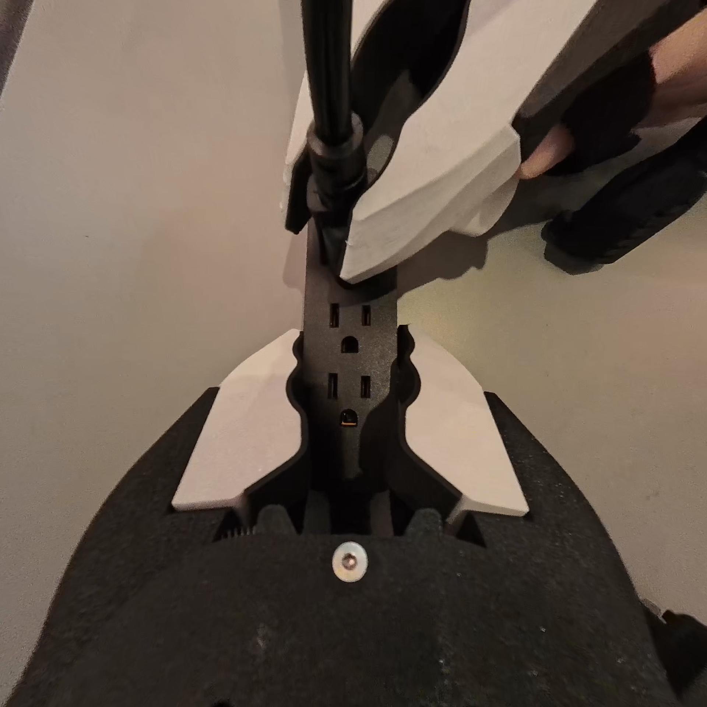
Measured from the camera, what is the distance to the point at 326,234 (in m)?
0.10

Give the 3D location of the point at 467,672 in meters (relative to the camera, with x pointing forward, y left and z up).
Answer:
(0.039, -0.015, -0.042)

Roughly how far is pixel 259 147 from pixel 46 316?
14.0 centimetres

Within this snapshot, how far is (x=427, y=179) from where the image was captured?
2.83 inches

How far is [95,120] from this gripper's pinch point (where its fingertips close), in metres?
0.18

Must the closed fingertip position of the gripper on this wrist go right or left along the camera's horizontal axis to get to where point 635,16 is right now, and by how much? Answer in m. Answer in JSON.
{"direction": "right", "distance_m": 0.051}

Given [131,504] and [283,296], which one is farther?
[283,296]

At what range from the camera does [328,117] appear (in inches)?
2.57

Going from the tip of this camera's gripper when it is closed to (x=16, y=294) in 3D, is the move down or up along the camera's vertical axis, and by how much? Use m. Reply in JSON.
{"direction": "up", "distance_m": 0.022}

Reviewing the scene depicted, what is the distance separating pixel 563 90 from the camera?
59 millimetres

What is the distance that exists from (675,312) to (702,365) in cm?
2.9

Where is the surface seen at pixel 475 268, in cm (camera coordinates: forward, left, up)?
(15.2, -6.2, 4.4)

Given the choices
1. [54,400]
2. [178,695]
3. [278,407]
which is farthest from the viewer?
[54,400]

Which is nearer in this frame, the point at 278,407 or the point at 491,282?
the point at 278,407

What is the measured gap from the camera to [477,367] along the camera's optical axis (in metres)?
0.15

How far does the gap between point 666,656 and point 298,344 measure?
17.5 centimetres

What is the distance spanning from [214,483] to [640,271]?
0.21 m

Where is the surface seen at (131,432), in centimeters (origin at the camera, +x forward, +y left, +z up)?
(14.6, 10.9, -3.9)

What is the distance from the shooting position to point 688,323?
148 mm

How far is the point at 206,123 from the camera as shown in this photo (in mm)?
160

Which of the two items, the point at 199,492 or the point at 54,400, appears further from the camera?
the point at 54,400

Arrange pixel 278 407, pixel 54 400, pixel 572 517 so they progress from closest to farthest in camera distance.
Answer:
pixel 572 517
pixel 278 407
pixel 54 400

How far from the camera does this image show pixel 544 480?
0.07 meters

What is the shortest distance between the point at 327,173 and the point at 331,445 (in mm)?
92

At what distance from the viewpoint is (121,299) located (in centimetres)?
15.2

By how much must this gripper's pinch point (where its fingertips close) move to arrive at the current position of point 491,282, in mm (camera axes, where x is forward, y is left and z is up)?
(8, -71, 28)

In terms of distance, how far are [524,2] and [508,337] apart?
117 mm
